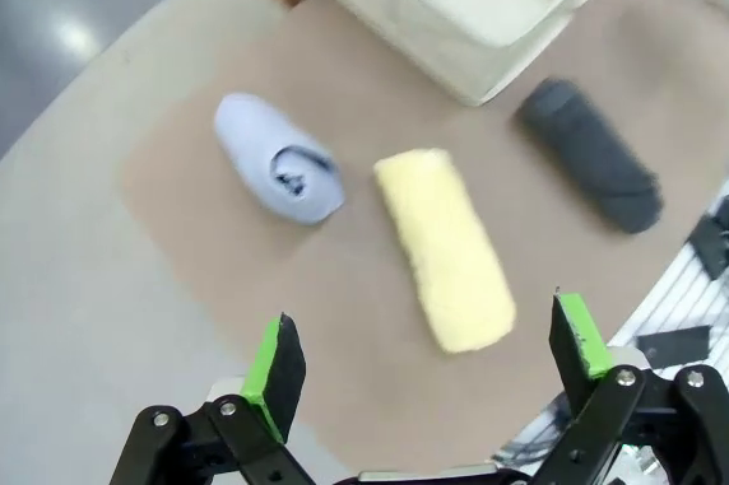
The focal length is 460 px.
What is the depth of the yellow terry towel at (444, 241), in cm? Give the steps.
True size: about 21.5 cm
Opposite edges: (411, 150), (484, 346)
Size in the image = sqrt((484 - 411)^2 + (346 - 150)^2) = 209 px
Distance from the camera = focal length * true size / size in the image = 460 * 21.5 / 209 = 47.3 cm
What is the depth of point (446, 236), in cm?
45.7
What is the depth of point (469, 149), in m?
0.549
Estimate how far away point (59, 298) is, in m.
1.359
